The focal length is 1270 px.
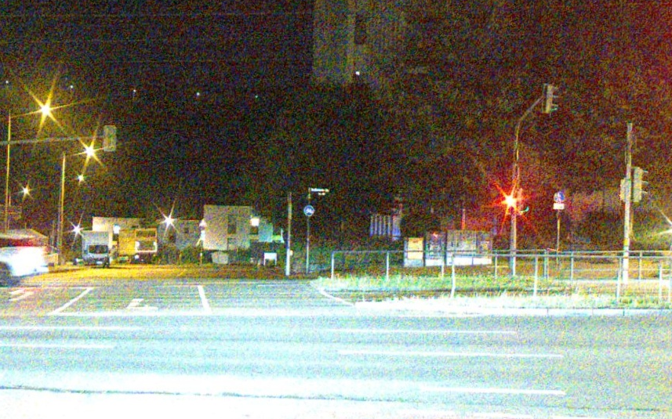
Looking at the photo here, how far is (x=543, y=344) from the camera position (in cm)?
1828

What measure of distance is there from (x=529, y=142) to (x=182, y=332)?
130ft

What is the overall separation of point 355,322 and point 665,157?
3480 centimetres

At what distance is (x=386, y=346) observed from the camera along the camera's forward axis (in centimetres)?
1794

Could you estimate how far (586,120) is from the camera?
54.2 m

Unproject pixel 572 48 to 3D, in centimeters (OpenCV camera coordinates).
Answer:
(1012, -657, 5495)

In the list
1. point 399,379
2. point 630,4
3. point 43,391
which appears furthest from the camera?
point 630,4

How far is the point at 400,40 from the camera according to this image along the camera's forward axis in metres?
63.9

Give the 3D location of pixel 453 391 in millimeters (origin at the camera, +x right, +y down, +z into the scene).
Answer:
(1216, 1805, 13163)

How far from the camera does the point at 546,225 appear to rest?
58874mm

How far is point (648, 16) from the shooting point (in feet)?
179

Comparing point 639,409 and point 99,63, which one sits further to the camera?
point 99,63

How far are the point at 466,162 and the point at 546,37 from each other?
7498 mm

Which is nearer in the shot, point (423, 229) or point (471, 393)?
point (471, 393)

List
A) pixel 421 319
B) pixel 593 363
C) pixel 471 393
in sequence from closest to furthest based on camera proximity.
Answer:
1. pixel 471 393
2. pixel 593 363
3. pixel 421 319

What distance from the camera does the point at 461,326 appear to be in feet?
68.0

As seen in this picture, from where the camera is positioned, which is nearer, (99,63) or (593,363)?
(593,363)

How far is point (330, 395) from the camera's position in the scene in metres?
12.6

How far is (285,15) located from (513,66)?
27551 mm

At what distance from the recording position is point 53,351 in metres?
16.2

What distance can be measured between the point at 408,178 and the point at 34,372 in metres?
41.6

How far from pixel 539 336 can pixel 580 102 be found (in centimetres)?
3605

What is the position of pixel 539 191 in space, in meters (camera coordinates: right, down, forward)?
(8.28, -0.69, 51.89)
